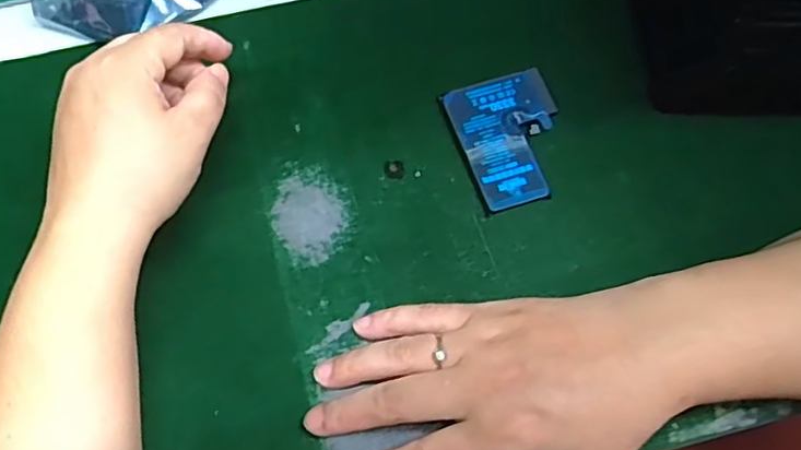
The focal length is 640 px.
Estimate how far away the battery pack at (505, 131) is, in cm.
35.6
